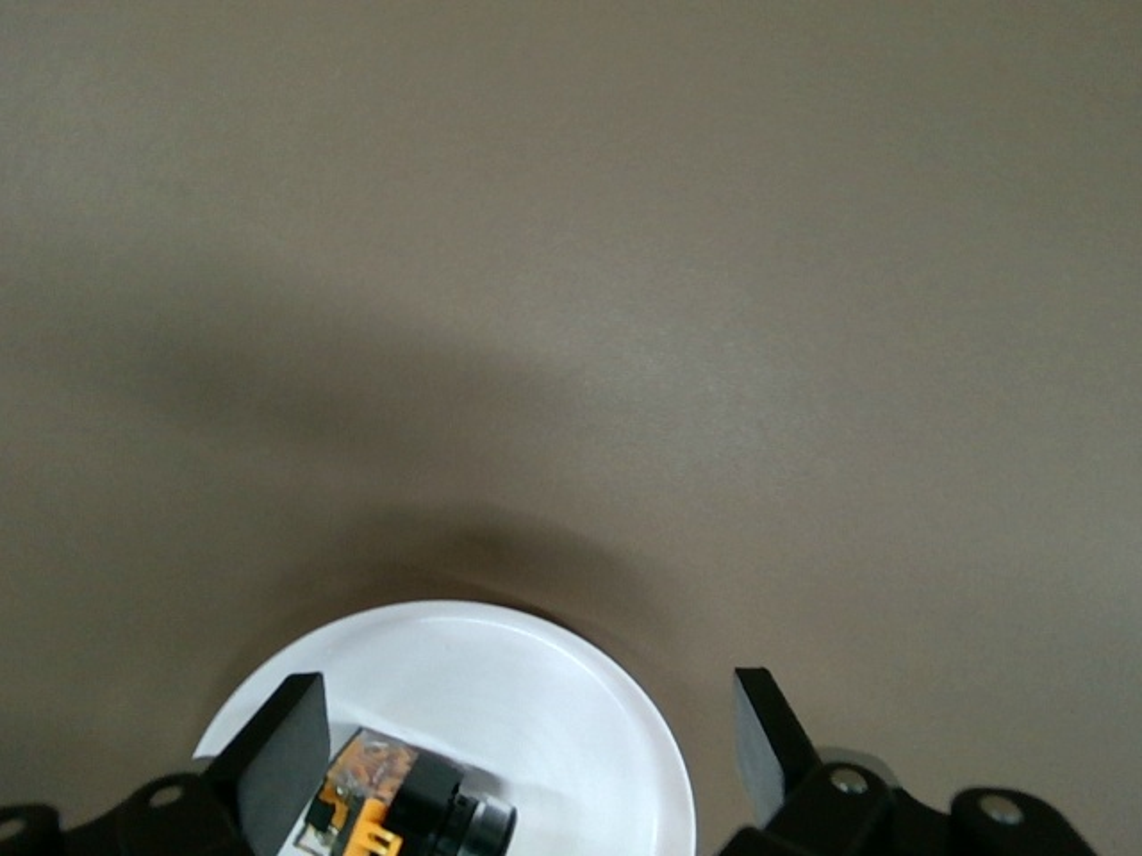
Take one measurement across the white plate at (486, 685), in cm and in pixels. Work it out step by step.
Actual size: about 15.9 cm
Edge pixels: (273, 656), (690, 789)
Size in the image = sqrt((690 - 273)^2 + (789 - 656)^2) = 438 px
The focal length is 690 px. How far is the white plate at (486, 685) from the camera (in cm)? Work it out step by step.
Distance = focal length * actual size / size in the image = 690 * 15.9 / 438 = 25.0 cm
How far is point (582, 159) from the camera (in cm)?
24.9
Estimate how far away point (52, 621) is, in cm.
24.7
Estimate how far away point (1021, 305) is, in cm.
26.6
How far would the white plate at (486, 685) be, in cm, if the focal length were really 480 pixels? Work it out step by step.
Distance = focal length * actual size / size in the image = 480 * 15.9 / 438 = 17.4 cm
